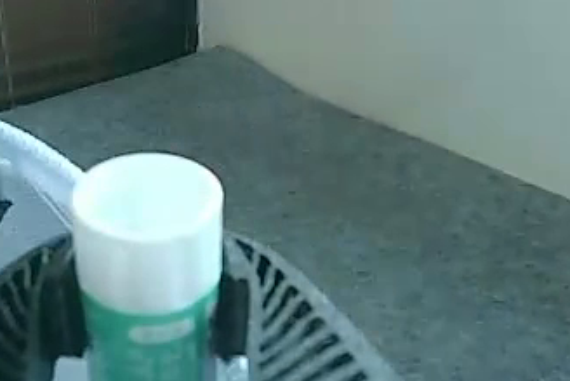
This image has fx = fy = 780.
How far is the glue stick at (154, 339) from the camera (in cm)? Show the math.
Physical size ≈ 1.8 cm
Opposite edges: (89, 339), (211, 339)
Size in the image = 211 - 89 = 122 px
Depth = focal length × physical size / size in the image = 780 × 1.8 / 122 = 11.5 cm
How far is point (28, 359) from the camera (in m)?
0.098
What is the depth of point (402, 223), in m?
0.575
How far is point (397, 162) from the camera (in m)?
0.654
